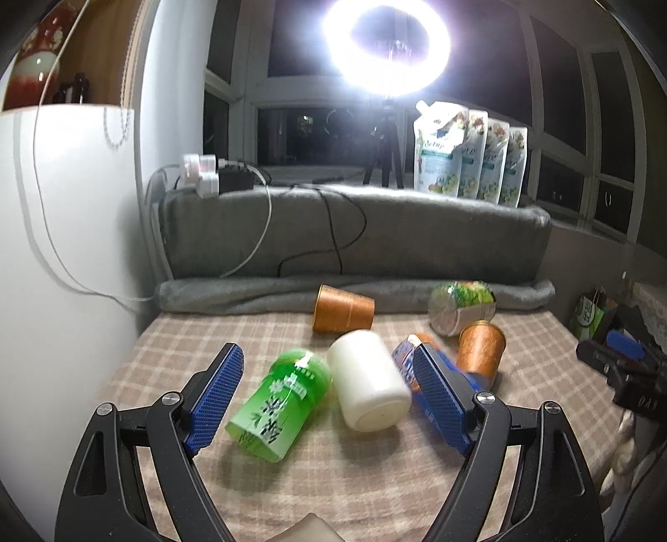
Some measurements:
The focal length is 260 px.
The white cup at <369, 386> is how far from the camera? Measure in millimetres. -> 223 mm
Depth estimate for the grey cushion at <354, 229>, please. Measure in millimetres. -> 426 mm
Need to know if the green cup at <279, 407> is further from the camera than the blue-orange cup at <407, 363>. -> No
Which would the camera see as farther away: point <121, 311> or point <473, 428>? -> Point <121, 311>
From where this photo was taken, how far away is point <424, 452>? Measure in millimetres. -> 209 mm
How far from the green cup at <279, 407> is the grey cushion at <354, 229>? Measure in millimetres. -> 308 mm
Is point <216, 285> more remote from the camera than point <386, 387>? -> Yes
